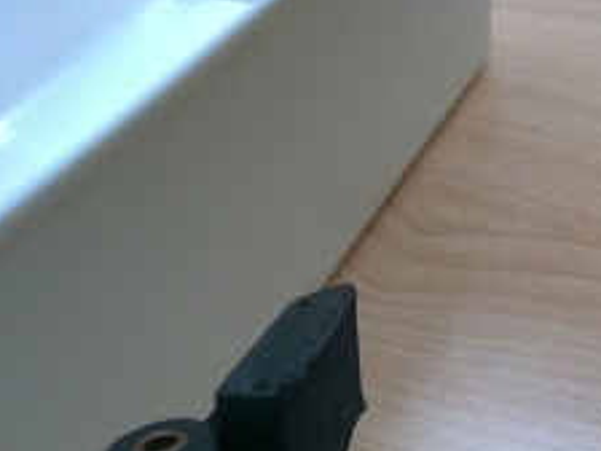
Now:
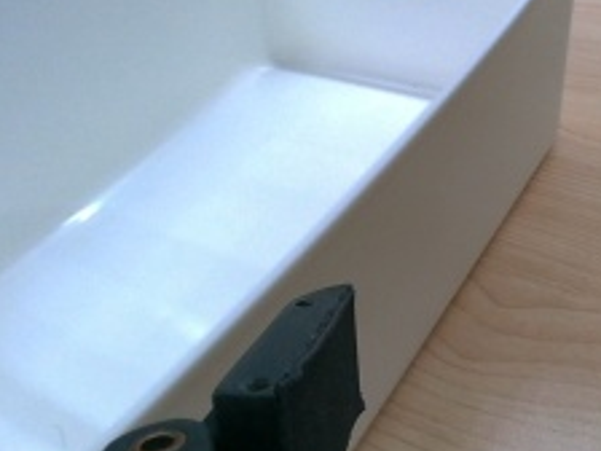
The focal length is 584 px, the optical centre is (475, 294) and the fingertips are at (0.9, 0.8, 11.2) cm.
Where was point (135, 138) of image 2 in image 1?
[29, 63]
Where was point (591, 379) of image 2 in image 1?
[514, 307]
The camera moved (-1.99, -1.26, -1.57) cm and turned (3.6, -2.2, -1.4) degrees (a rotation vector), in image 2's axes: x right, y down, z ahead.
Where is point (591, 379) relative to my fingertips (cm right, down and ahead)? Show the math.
Same point in image 1: (514, 307)
Lens distortion: small
Without the rotation = (514, 307) rotated by (-3.6, 2.2, 1.4) degrees = (536, 345)
Shift in x = 536 - 591 = -55 px
Pixels from centre = 536 - 475 = 61 px
Depth = (focal length × move right - pixels from centre × move ahead) / shift = (584 × (-1.99) - 61 × (-1.57)) / (-55) = (-1162.16 - (-95.77)) / (-55) = -1066.39 / (-55) = 19.4 cm
Right of the camera = (x - centre x) × depth / focal length = (591 - 475) × 19.4 / 584 = 3.9 cm
Down from the camera = (y - centre y) × depth / focal length = (379 - 294) × 19.4 / 584 = 2.8 cm
From the fingertips = (right, down, depth) - fingertips = (3.9, 2.8, 19.4) - (0.9, 0.8, 11.2) = (3.0, 2.0, 8.2) cm
Is that point where the fingertips would close? no
